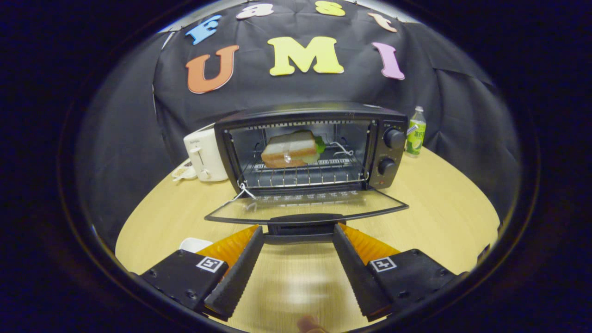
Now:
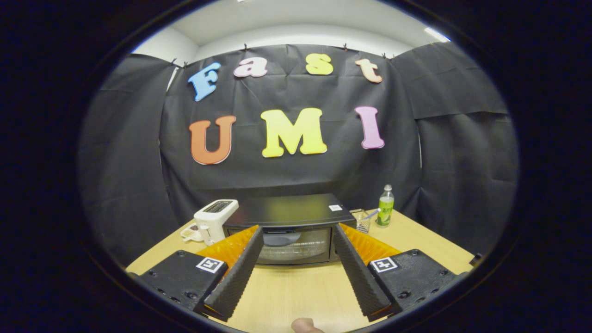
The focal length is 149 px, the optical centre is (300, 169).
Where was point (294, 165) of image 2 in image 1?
[307, 84]
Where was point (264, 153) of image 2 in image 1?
[272, 72]
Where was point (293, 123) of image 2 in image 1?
[305, 46]
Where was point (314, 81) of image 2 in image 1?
[326, 19]
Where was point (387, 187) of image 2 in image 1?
[418, 108]
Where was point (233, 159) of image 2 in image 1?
[235, 81]
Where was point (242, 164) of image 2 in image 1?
[246, 85]
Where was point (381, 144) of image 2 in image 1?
[401, 76]
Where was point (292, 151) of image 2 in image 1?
[304, 70]
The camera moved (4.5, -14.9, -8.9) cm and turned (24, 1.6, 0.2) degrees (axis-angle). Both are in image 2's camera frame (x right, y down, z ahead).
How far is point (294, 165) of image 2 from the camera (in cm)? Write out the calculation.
Same point in image 1: (307, 84)
Lens distortion: too large to triangulate
Estimated depth ≈ 79.7 cm
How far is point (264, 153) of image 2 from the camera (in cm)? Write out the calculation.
Same point in image 1: (272, 72)
Lens distortion: too large to triangulate
Estimated depth ≈ 78.9 cm
